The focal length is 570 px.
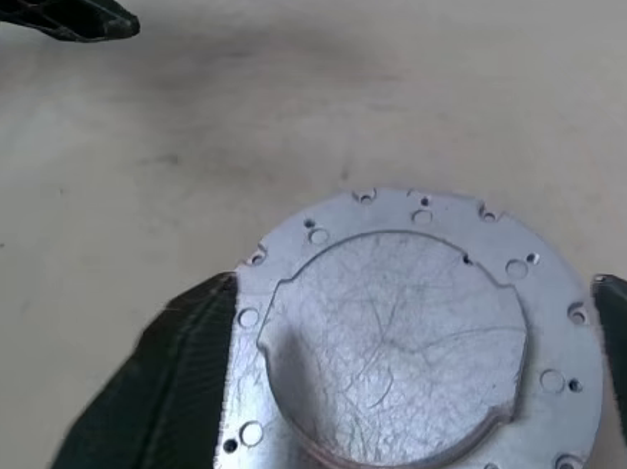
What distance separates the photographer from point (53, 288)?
7.81 inches

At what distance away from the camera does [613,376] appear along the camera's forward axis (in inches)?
3.49

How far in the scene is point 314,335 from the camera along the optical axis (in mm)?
117

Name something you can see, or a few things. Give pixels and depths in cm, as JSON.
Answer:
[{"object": "lid", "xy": [402, 361], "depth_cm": 11.1}]

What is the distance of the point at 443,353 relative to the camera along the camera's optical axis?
110 mm

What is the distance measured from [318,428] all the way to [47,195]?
0.170 metres

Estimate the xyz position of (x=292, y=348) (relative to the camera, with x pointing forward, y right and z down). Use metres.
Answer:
(0.109, -0.004, 0.022)

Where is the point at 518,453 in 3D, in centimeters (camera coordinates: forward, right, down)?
(10.0, 3.7, 3.9)

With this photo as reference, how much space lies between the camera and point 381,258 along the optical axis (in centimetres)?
12.5

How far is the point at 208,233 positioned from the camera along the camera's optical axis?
203mm

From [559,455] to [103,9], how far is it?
152 millimetres

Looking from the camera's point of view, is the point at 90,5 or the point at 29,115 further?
the point at 29,115

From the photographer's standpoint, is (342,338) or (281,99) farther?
(281,99)

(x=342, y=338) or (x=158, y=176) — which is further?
(x=158, y=176)

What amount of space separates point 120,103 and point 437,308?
0.201 meters

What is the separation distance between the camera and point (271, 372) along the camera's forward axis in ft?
0.361

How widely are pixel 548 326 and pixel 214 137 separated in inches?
6.50

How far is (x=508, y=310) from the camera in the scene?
11.2 cm
